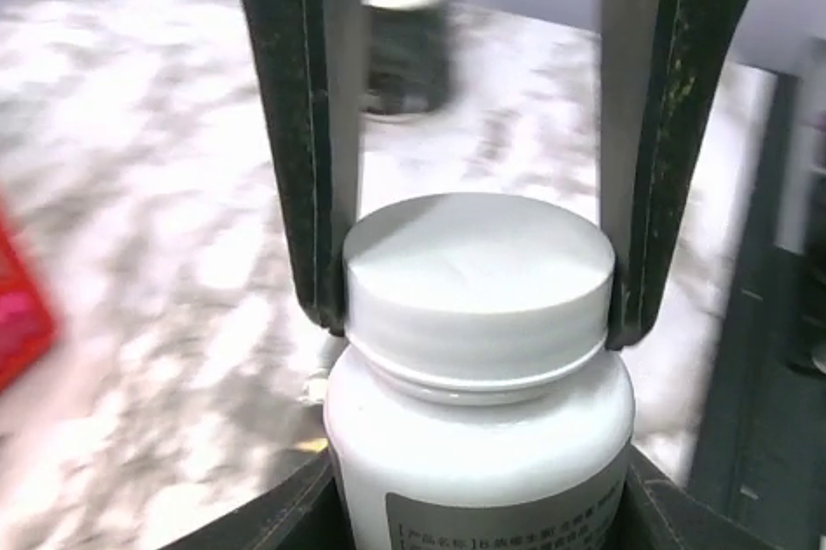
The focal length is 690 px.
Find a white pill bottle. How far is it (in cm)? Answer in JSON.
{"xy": [477, 500], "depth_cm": 9.0}
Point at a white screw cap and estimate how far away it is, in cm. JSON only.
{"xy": [477, 283], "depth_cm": 8.4}
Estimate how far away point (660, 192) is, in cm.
8.7
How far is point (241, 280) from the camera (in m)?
0.465
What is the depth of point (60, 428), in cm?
39.4
